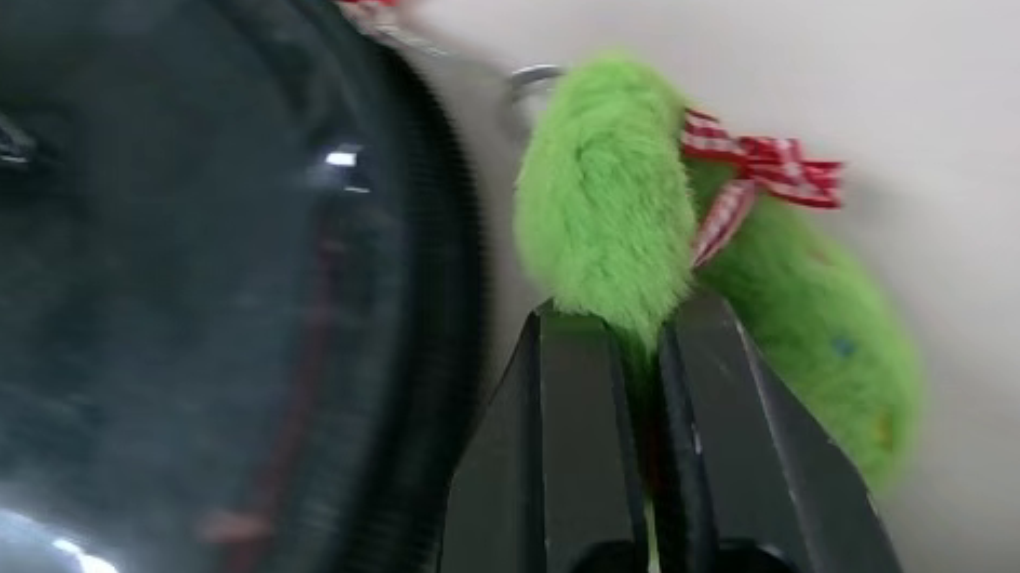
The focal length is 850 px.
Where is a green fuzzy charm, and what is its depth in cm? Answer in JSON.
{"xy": [612, 197], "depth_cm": 8.9}
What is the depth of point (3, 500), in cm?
11.8
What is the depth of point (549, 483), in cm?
6.5
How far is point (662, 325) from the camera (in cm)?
8.2
